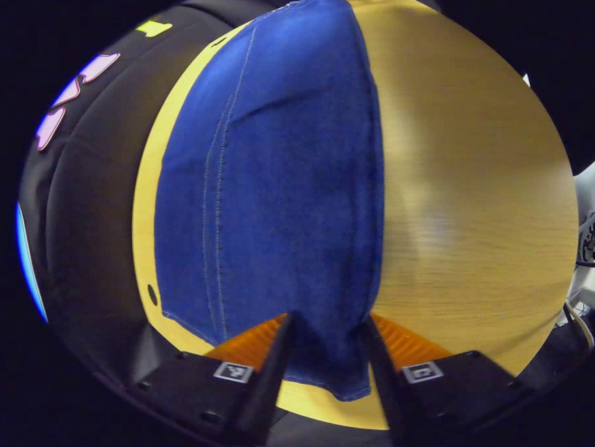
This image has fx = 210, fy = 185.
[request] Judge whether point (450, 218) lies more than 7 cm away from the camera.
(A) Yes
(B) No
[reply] A
